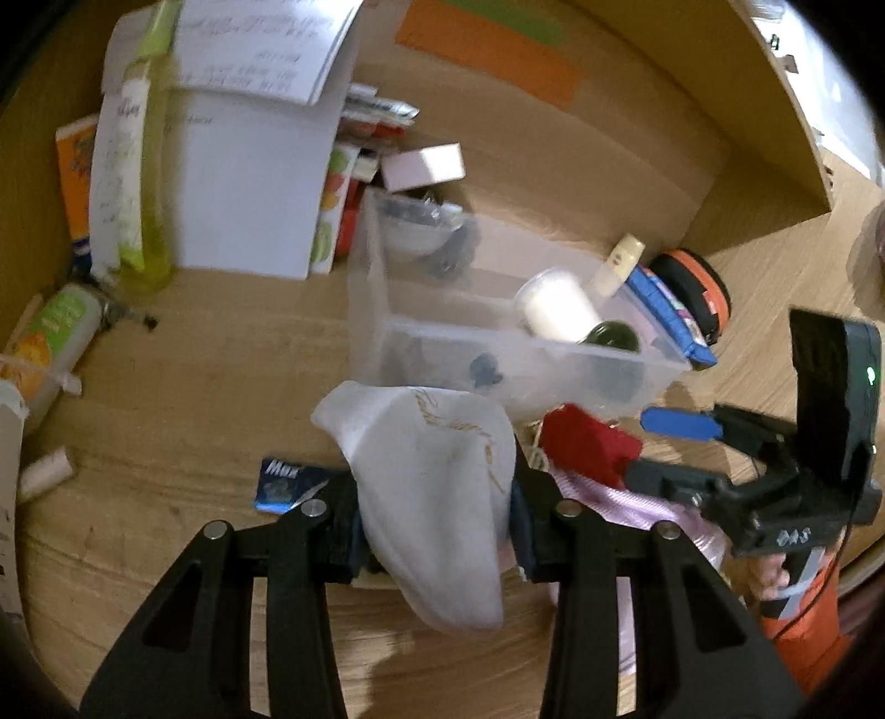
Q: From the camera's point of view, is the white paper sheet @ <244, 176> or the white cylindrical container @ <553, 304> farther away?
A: That's the white cylindrical container.
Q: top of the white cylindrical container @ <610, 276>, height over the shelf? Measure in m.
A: Its top is 0.097 metres up.
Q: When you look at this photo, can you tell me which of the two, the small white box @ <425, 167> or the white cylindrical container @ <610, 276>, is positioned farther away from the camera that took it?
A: The white cylindrical container is more distant.
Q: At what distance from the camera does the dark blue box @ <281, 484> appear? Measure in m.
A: 0.133 metres.
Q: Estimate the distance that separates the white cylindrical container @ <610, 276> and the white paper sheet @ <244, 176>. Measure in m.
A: It comes to 0.342 metres.
